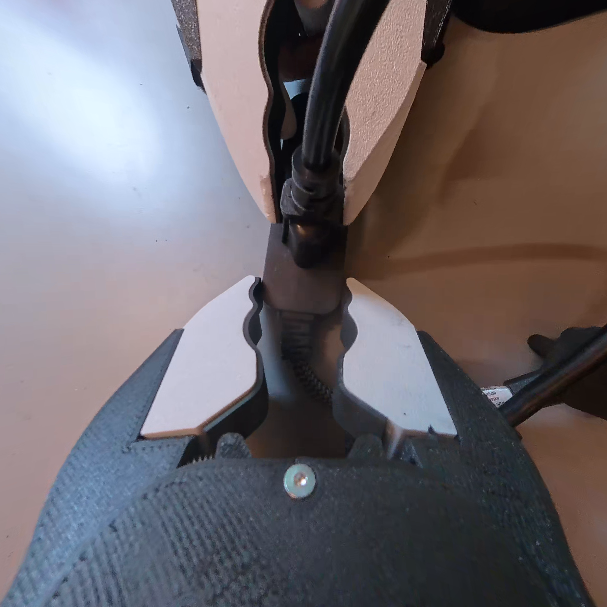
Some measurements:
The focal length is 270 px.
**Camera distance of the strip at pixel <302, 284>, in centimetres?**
roughly 12.2 cm

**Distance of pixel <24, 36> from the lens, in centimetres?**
roughly 17.3 cm

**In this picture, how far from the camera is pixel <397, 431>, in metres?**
roughly 0.063 m

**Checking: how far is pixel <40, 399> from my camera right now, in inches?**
roughly 5.5 in

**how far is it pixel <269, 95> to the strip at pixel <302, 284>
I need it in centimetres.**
roughly 7.1 cm

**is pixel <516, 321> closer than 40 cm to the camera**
yes

